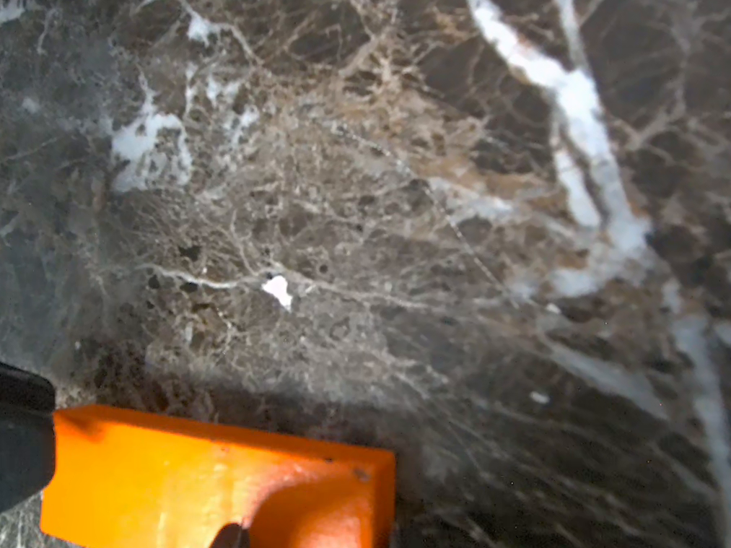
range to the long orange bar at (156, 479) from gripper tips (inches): 1.5
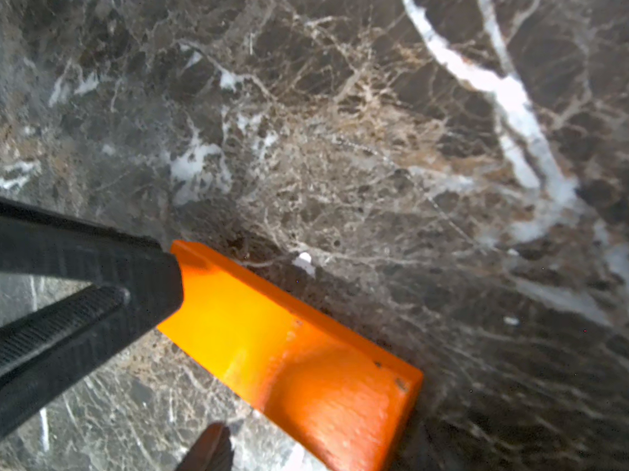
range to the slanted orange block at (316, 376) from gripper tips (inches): 0.6
